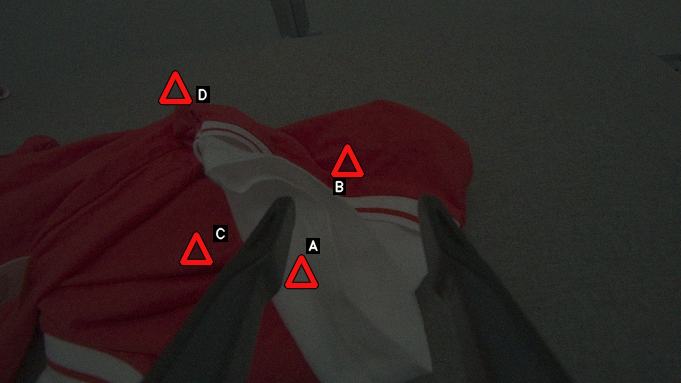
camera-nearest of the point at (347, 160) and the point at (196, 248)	the point at (196, 248)
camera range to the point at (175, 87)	0.324 m
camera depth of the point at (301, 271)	0.128 m
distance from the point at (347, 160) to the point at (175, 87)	0.241 m
